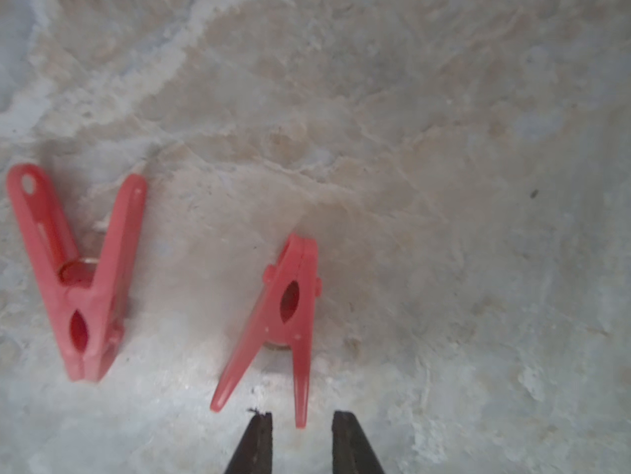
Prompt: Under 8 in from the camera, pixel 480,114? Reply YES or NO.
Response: YES

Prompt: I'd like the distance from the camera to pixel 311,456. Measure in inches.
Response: 4.7 in

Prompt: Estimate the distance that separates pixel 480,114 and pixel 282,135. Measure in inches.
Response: 2.2 in

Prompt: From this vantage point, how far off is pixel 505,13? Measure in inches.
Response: 3.5 in

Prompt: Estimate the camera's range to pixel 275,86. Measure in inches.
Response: 3.5 in

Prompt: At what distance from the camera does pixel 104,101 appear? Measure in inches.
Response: 3.4 in

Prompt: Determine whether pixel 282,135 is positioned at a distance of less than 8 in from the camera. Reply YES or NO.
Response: YES

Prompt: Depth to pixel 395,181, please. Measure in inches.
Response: 3.9 in

